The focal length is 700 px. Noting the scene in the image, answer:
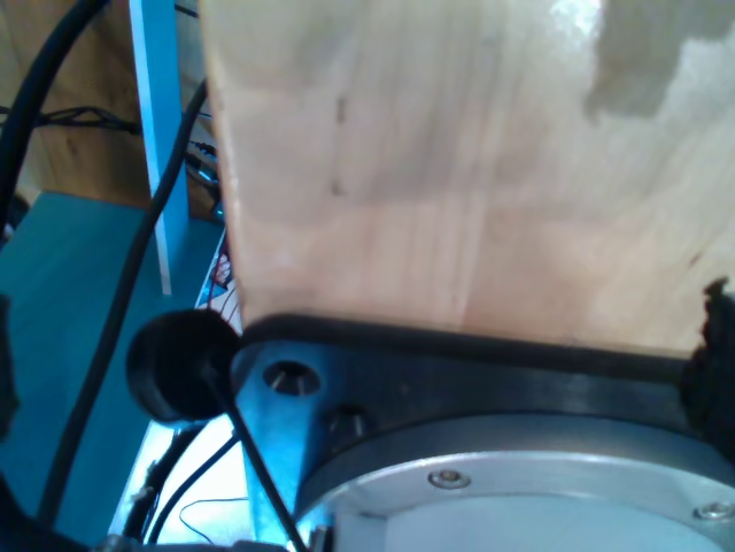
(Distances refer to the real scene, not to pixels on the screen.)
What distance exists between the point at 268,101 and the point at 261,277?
37 mm

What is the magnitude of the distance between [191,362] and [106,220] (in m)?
1.425

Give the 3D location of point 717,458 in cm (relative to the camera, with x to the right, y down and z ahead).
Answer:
(6.6, 3.3, 13.3)

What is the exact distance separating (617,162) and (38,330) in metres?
1.360

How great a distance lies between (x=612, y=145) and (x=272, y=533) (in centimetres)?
12.2

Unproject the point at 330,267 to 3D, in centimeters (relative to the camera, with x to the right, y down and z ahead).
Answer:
(-0.6, -0.2, 12.7)

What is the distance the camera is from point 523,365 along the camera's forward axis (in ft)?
0.437

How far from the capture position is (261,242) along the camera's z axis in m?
0.124

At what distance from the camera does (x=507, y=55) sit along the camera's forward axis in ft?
0.313

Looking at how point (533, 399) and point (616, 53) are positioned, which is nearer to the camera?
point (616, 53)

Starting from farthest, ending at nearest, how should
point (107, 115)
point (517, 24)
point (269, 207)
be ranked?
point (107, 115) → point (269, 207) → point (517, 24)

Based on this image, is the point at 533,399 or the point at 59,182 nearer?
the point at 533,399

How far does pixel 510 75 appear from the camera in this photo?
0.320 feet

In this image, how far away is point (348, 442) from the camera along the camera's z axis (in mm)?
149

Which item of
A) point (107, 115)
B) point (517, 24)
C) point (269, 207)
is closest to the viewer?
point (517, 24)

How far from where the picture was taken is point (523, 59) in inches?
3.76

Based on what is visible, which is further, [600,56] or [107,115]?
[107,115]

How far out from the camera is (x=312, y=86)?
10.2 centimetres

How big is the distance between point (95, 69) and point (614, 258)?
1247 mm

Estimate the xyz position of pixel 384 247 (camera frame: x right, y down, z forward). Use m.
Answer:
(0.003, -0.006, 0.122)

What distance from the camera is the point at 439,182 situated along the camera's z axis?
4.37 inches

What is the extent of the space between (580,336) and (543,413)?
1.6cm

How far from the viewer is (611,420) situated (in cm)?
13.3
